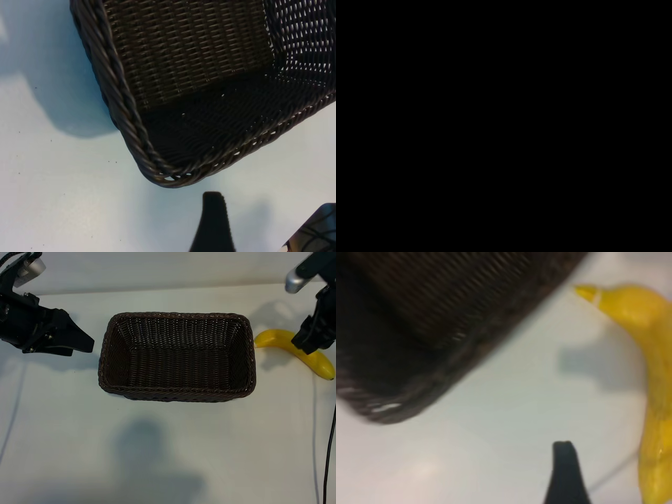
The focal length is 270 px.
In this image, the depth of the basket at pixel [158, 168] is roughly 15 cm.
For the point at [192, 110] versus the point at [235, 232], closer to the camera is the point at [192, 110].
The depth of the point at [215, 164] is 17 cm.
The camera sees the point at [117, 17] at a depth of 19 cm.
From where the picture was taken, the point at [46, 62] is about 18 cm away.
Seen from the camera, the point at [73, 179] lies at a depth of 19 cm.
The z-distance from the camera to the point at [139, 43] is 20 cm.
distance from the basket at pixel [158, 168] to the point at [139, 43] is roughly 10 cm
